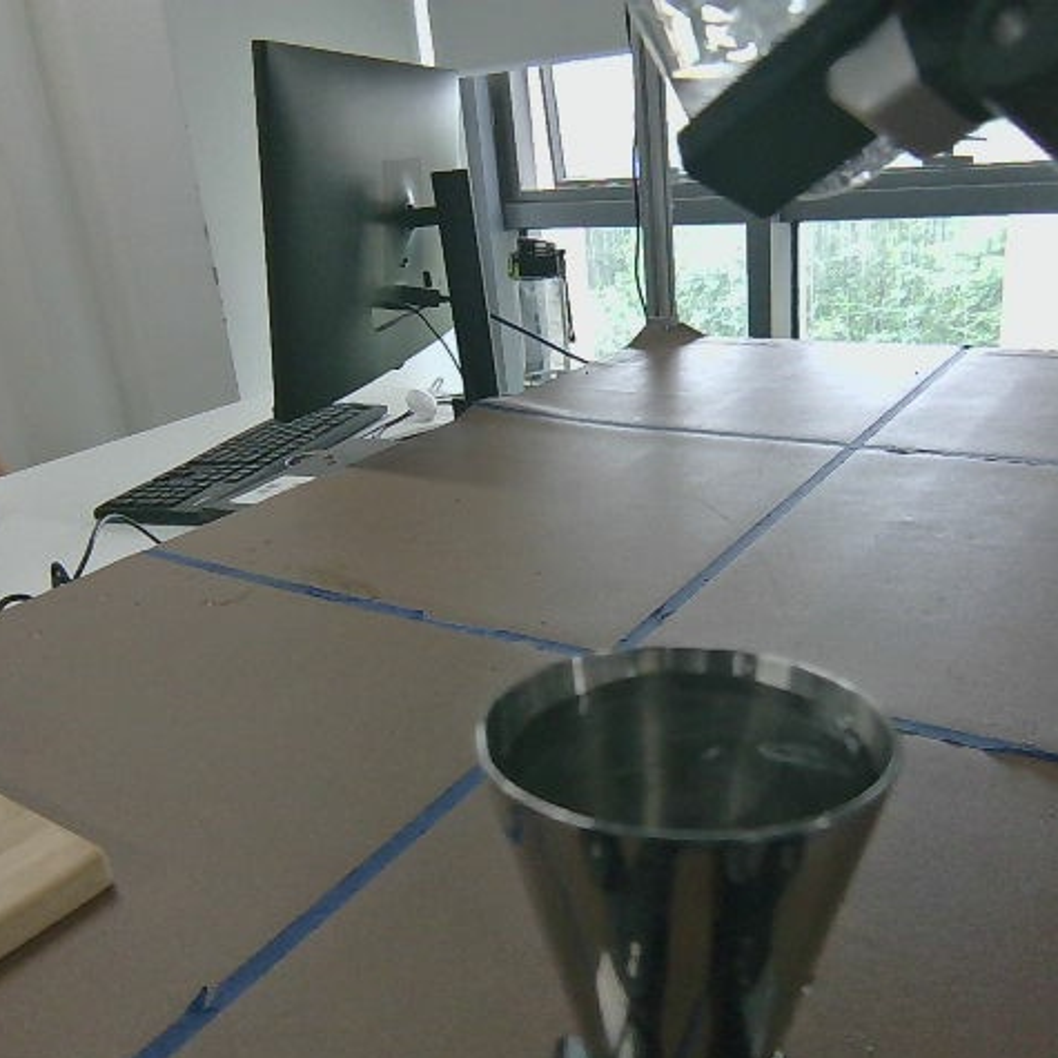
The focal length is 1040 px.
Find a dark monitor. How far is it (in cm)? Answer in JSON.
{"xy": [355, 128], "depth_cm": 99.5}
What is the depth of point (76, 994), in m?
0.35
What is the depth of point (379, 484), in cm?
86.2
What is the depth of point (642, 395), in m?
1.08
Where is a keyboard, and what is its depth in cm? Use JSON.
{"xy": [190, 495], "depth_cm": 115.1}
